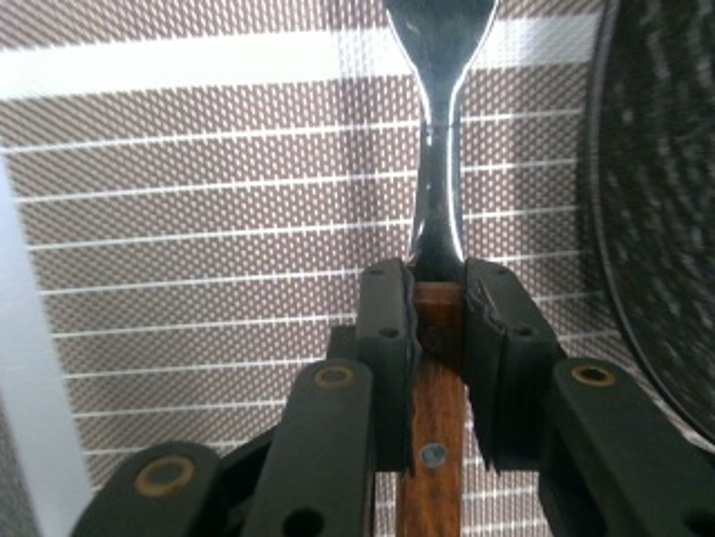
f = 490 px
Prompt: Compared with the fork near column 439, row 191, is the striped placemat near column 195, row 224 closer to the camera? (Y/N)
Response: N.

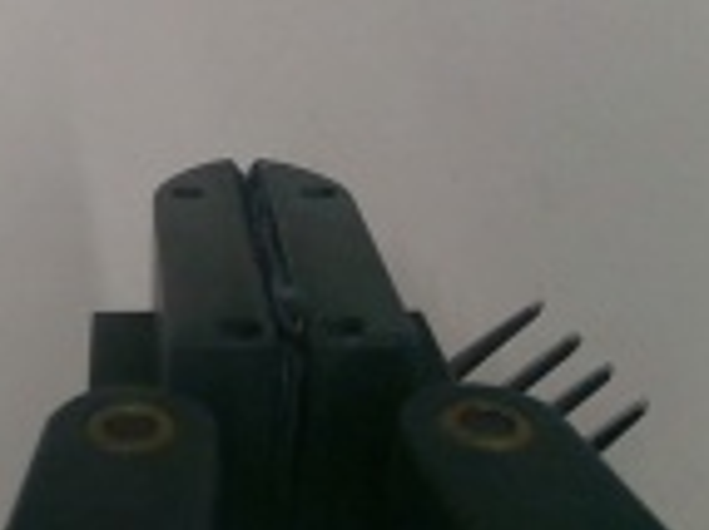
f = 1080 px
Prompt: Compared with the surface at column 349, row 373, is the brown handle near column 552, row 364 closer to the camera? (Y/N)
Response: N.

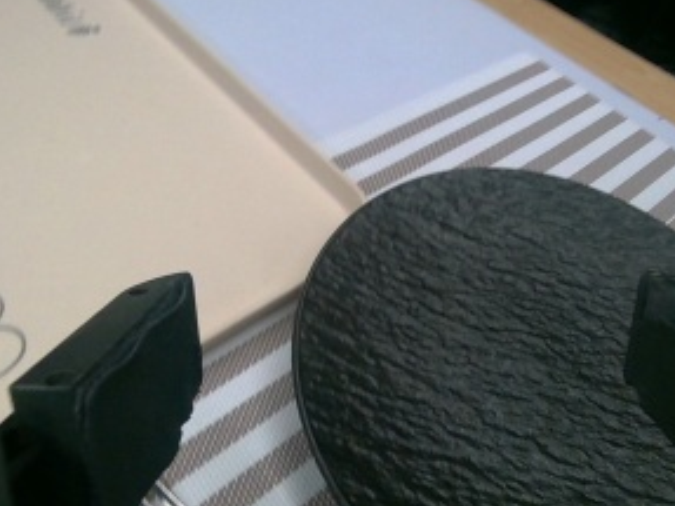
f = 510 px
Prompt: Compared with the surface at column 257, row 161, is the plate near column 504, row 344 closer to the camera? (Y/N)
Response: Y.

